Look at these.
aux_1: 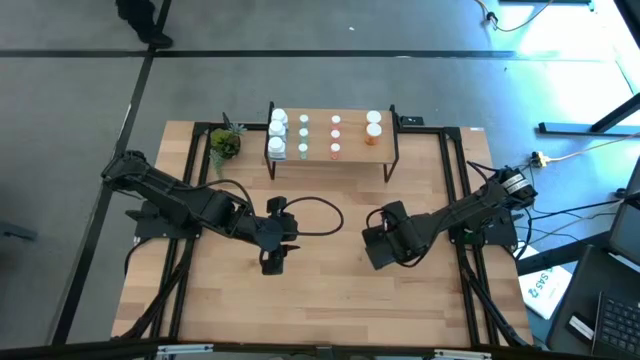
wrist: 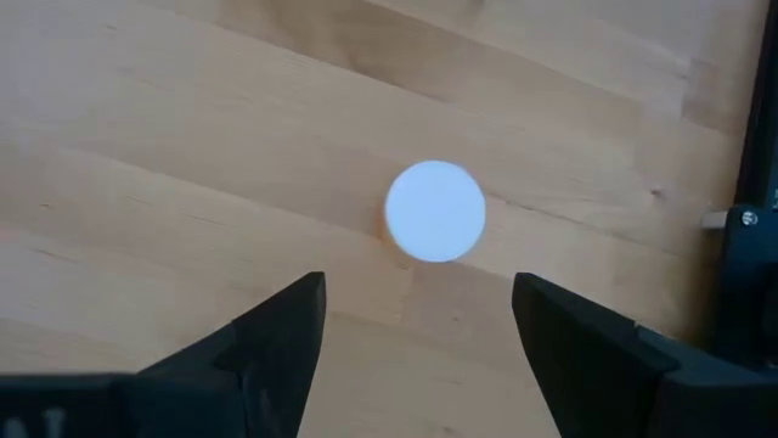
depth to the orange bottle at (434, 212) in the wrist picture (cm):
17
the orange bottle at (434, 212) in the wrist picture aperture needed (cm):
4
